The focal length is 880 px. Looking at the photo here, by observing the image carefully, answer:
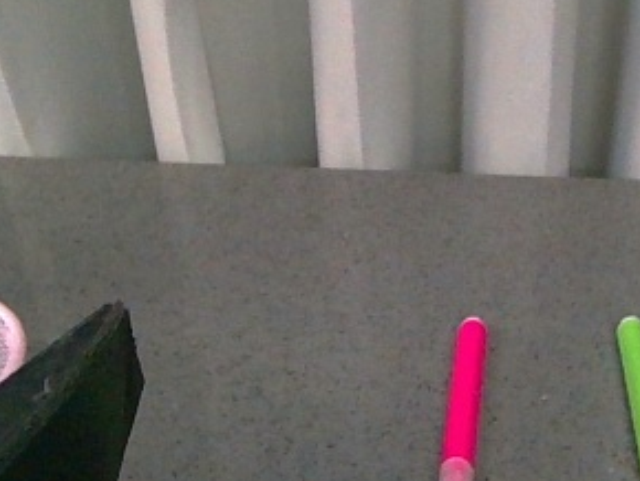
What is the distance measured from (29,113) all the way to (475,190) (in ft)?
1.105

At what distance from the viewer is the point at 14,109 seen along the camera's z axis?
667mm

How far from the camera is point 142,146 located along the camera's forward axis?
0.743 metres

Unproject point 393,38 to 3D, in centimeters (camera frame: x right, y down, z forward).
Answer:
(5.1, -14.1, 60.1)

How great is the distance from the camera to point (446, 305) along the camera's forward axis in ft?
1.707

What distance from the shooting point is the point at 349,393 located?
0.470 metres

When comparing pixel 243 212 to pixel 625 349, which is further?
pixel 243 212

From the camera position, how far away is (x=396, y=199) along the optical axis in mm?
616

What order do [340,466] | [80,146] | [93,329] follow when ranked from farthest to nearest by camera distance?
1. [80,146]
2. [340,466]
3. [93,329]

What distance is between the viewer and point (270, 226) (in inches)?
23.55

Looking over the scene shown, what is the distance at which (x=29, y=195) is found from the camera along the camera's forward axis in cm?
64.7

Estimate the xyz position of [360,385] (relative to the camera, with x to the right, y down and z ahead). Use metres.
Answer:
(0.022, 0.075, 0.475)

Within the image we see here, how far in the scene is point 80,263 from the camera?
1.902 ft

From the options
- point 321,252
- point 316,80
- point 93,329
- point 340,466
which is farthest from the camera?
point 316,80

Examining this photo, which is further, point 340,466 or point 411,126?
point 411,126

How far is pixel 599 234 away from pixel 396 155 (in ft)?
0.554

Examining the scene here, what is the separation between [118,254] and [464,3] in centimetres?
29.1

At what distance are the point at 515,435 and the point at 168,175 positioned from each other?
33.3cm

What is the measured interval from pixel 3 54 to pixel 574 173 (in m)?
0.427

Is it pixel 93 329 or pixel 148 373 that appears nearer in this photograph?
pixel 93 329

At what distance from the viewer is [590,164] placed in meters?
0.654

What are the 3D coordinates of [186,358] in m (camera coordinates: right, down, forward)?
(-0.072, 0.063, 0.503)

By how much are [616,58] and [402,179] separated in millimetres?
178
